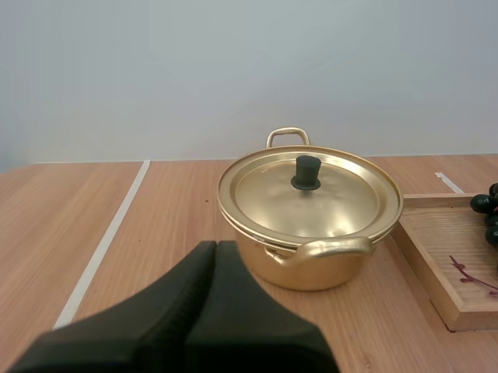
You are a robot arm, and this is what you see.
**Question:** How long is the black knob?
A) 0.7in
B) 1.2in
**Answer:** B) 1.2in

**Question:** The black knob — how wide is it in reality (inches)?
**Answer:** 0.8in

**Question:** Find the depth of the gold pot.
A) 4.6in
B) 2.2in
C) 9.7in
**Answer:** C) 9.7in

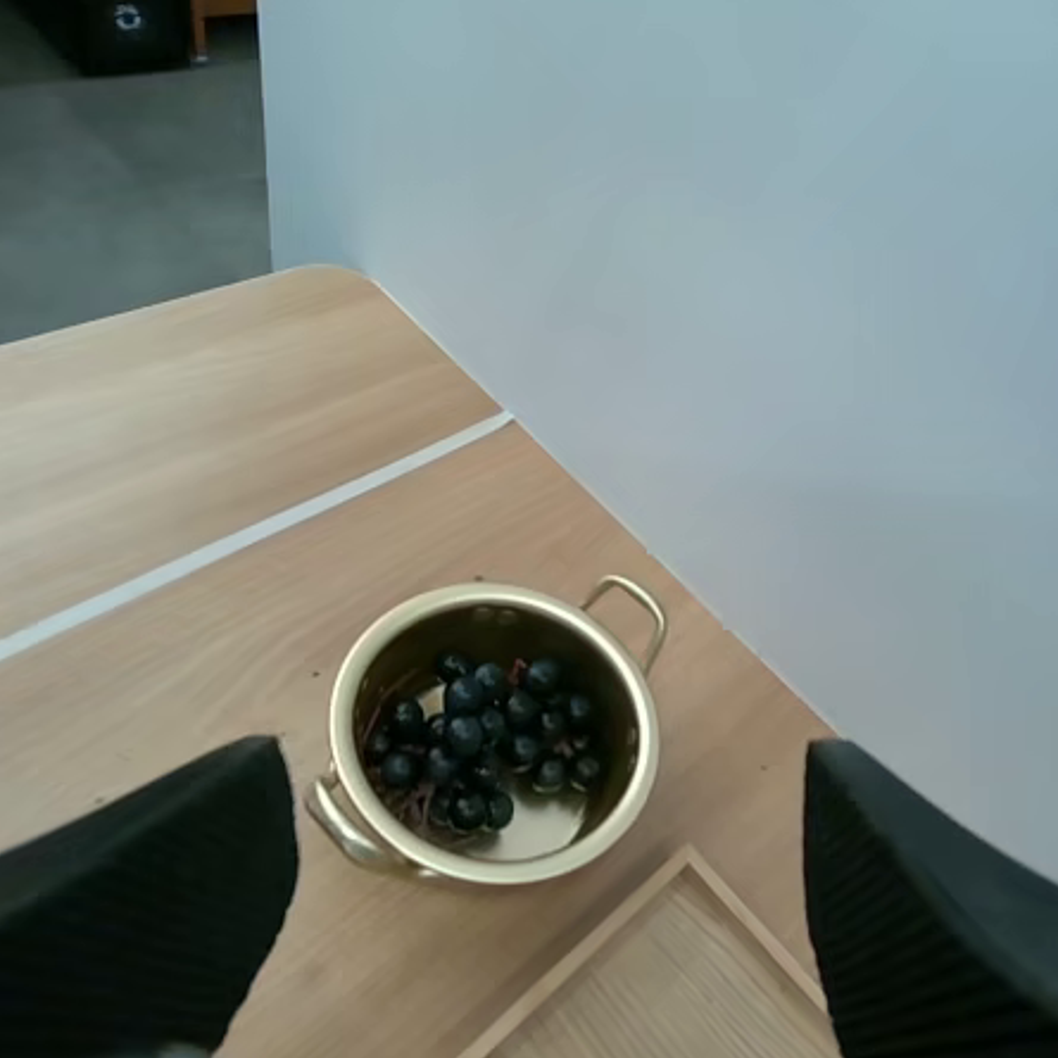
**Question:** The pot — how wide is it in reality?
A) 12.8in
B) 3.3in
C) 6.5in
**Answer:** C) 6.5in

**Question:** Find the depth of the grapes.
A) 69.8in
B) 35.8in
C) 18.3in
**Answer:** C) 18.3in

